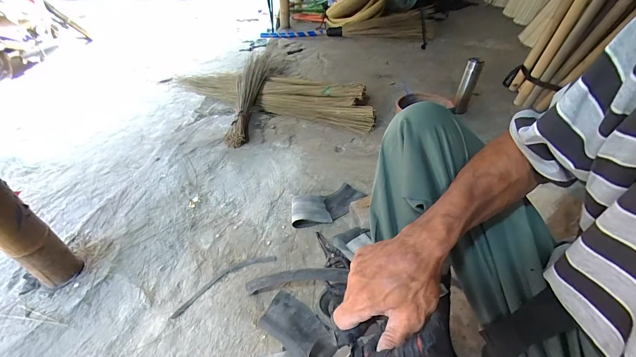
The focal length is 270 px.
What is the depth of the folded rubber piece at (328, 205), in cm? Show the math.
Edge pixels: (291, 216), (366, 195)
Real size ≈ 24.0 cm
Apparent size = sqrt((366 - 291)^2 + (216 - 195)^2) = 78 px
Distance from the camera = focal length * real size / apparent size = 270 * 24.0 / 78 = 83.1 cm
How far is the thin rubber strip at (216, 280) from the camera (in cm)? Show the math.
Edge pixels: (169, 317), (275, 256)
Real size ≈ 31.0 cm
Apparent size = sqrt((275 - 169)^2 + (317 - 256)^2) = 122 px
Distance from the camera = focal length * real size / apparent size = 270 * 31.0 / 122 = 68.6 cm
